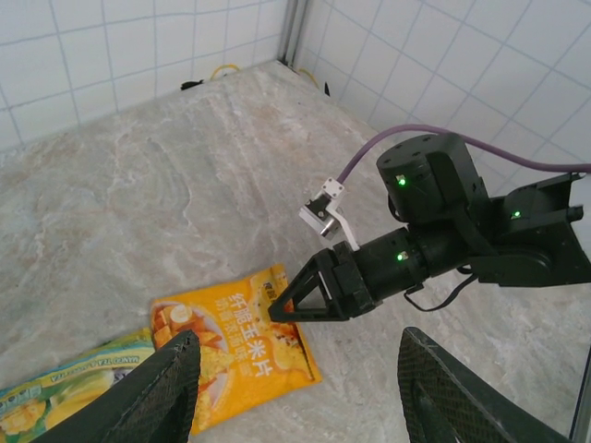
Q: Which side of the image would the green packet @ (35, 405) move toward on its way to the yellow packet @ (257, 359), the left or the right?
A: right
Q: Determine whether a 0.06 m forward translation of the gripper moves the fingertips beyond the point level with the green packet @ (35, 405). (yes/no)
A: no
